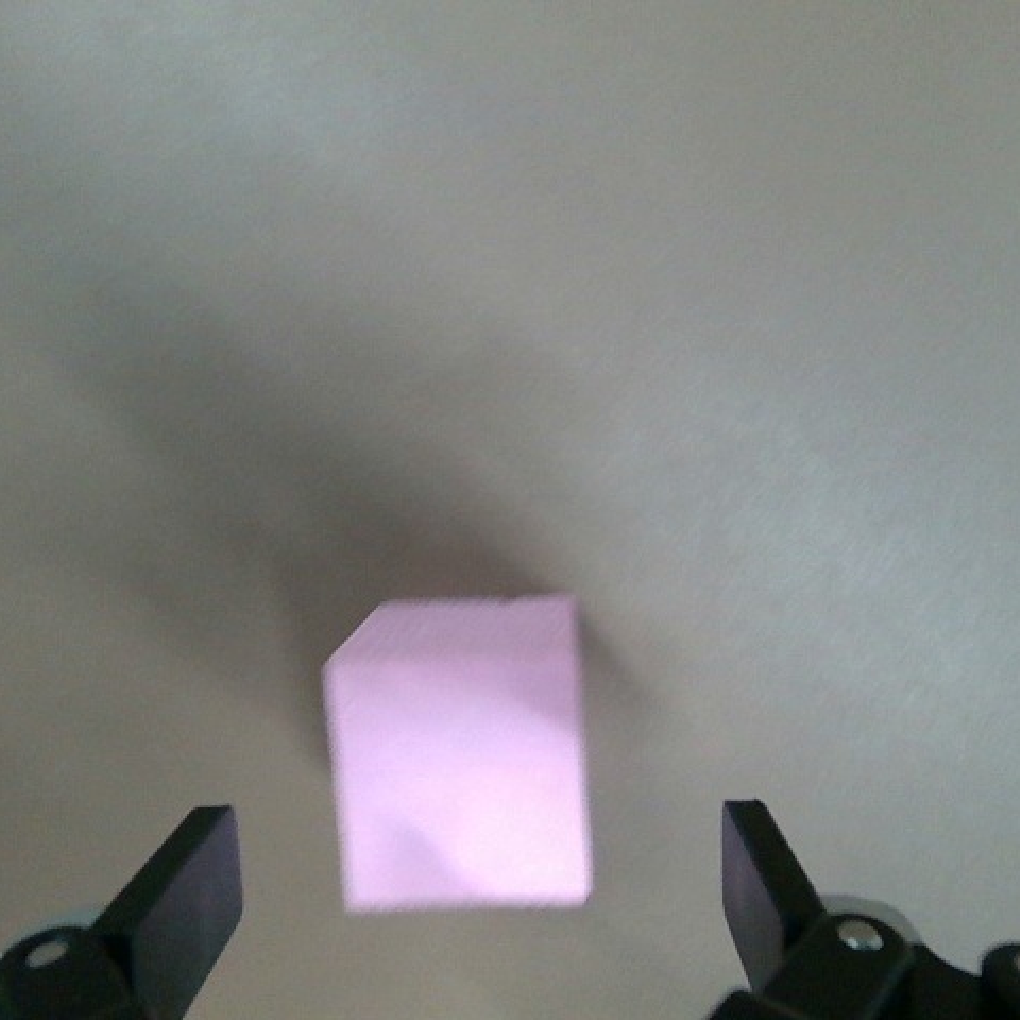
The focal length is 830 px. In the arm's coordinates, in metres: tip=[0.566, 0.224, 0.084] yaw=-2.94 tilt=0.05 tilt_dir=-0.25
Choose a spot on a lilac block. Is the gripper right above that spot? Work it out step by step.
Lilac block: pixel (453, 695)
Spot straight below the gripper: (496, 747)
Error right in the image ~ -0.010 m
Error up in the image ~ 0.012 m
Image right, in the arm's axes = (cos(yaw), sin(yaw)) = (cos(-2.94), sin(-2.94)) = (-0.980, -0.200)
Image up, in the arm's axes = (-sin(yaw), cos(yaw)) = (0.200, -0.980)
Move = error right * image right + error up * image up = -0.010 * (-0.980, -0.200) + 0.012 * (0.200, -0.980) = (0.012, -0.010) m
Target = tip + move = (0.566, 0.224) + (0.012, -0.010) = (0.578, 0.214) m
Length of the move = sqrt(0.012**2 + (-0.010)**2) = 0.016 m
Lined up (within 0.02 m)? 0.016 < 0.02, so yes
